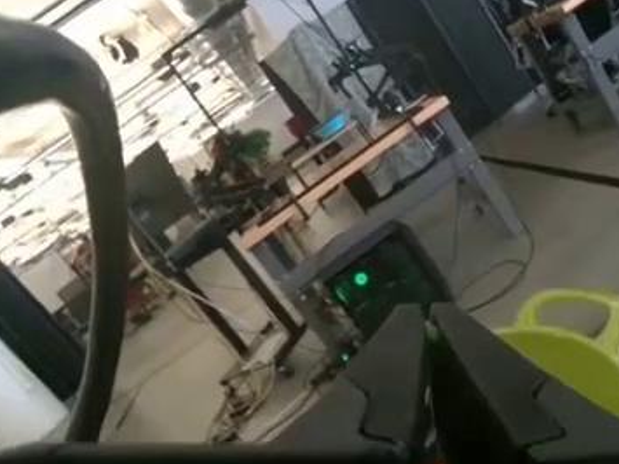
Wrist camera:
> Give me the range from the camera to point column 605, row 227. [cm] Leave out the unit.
247.1
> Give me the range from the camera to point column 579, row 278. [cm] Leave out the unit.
227.5
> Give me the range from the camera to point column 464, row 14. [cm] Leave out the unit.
422.3
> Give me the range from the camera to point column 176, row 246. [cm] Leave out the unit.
344.2
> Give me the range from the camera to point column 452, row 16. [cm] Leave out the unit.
422.6
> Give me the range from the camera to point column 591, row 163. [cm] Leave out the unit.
316.9
